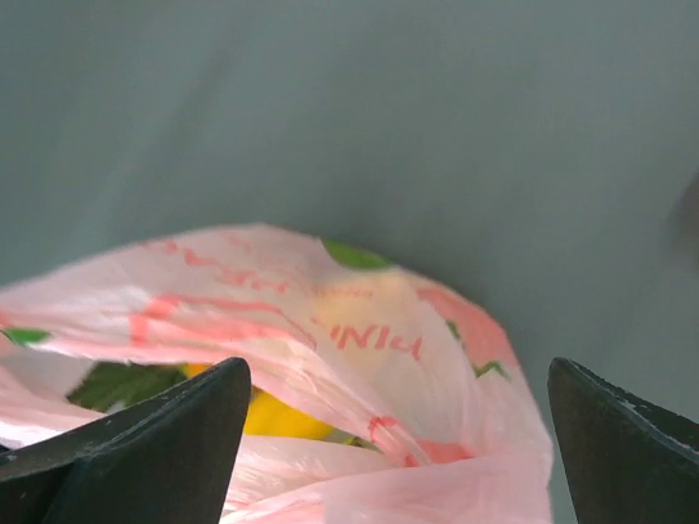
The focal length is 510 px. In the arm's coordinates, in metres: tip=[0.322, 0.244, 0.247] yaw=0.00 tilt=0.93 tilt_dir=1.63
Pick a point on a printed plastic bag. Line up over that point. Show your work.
Printed plastic bag: at (434, 518)
Where the gripper would land: (425, 345)
Offset right in the picture ≈ 0.011 m
Offset up in the picture ≈ -0.054 m
Picture right, in the arm's axes = (cos(yaw), sin(yaw)) = (cos(0.00), sin(0.00)) = (1.000, 0.000)
Picture up, in the arm's axes = (-sin(yaw), cos(yaw)) = (0.000, 1.000)
Move = offset right · picture right + offset up · picture up = 0.011 · (1.000, 0.000) + (-0.054) · (0.000, 1.000) = (0.011, -0.054) m
Target = tip + move = (0.322, 0.244) + (0.011, -0.054) = (0.333, 0.190) m
Distance to move = √(0.011² + (-0.054)²) = 0.055 m
Lined up before moving (within 0.02 m)? 0.055 ≥ 0.02, so no
